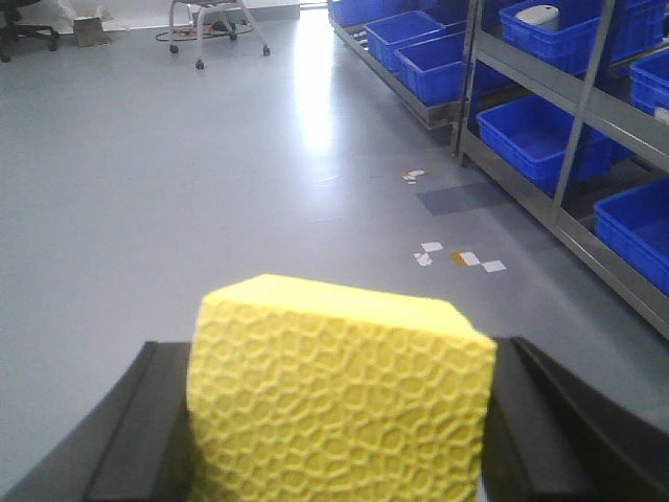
How far from the camera would you say the spot at pixel (x=24, y=400) is (feet)?
Answer:
4.4
what is distance of the yellow foam block located at (x=340, y=397) to the camera
Use feet.
Answer:
0.3
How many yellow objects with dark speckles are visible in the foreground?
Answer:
There is one yellow object with dark speckles in the foreground.
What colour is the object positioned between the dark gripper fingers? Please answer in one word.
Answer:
Yellow.
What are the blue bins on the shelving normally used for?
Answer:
They are normally used for storing and organising items.
